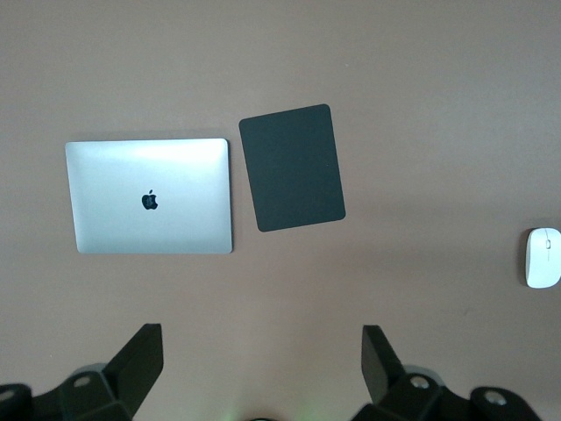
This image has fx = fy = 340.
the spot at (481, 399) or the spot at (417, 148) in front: The spot at (481, 399)
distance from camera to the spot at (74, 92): 613 mm
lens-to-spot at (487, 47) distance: 570 mm
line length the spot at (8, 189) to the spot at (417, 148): 771 mm
